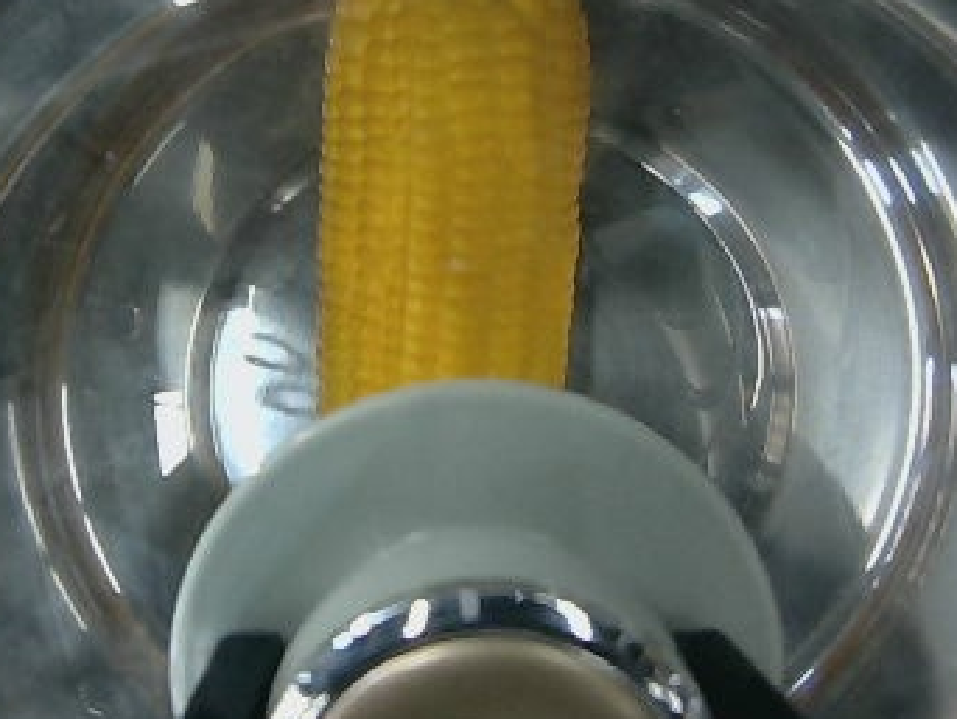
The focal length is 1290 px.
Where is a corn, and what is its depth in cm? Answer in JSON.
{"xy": [457, 90], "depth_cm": 22.8}
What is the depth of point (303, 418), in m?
0.28
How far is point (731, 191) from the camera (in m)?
0.28
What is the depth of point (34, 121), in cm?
21.2
